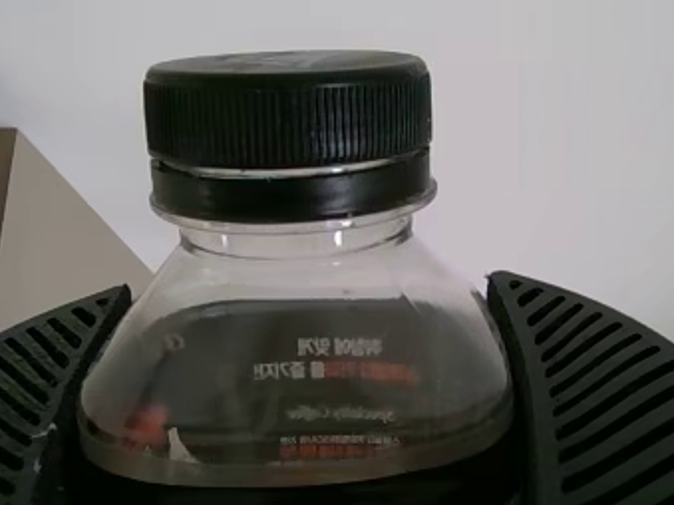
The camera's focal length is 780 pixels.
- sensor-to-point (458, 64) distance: 28.6 in
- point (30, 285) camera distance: 34.5 in
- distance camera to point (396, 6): 26.4 in
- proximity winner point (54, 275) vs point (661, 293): Point (54, 275)
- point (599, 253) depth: 40.2 in
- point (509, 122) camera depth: 31.3 in
